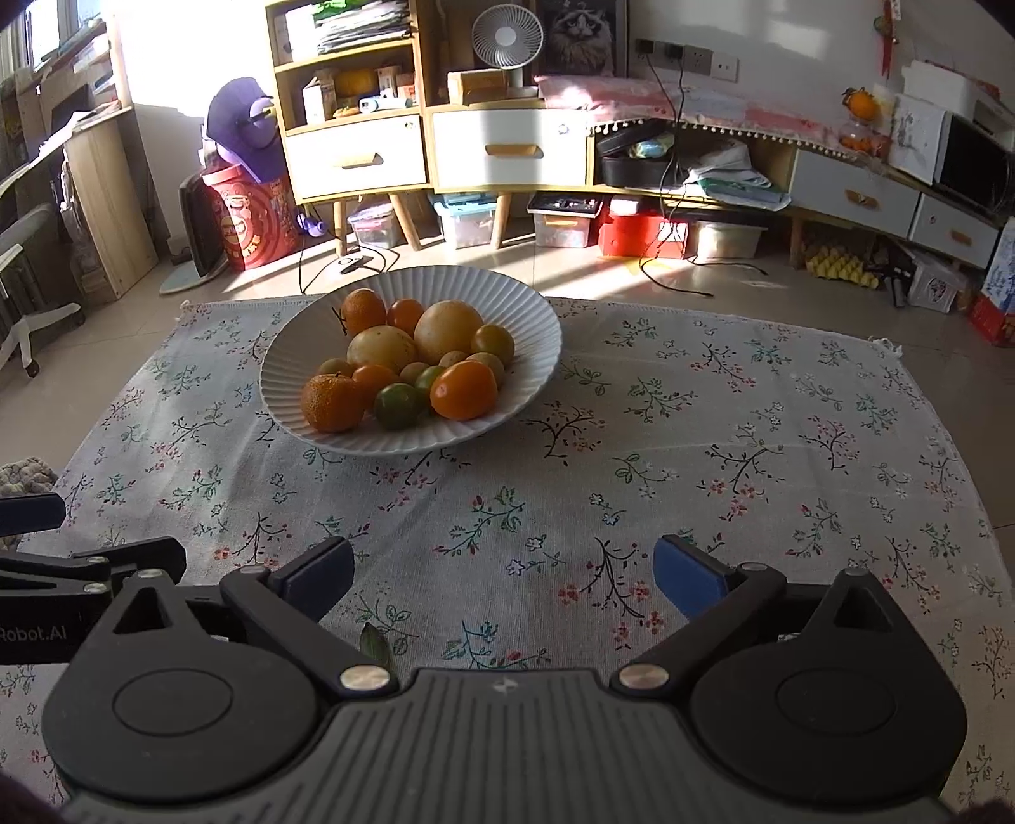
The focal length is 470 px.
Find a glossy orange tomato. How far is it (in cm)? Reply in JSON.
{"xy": [463, 393], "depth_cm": 25.4}
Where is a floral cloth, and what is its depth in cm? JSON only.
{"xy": [791, 447], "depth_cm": 27.9}
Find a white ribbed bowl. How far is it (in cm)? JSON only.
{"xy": [311, 338], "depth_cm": 33.4}
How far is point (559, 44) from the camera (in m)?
0.937
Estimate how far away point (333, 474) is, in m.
0.278
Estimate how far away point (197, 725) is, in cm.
3.9
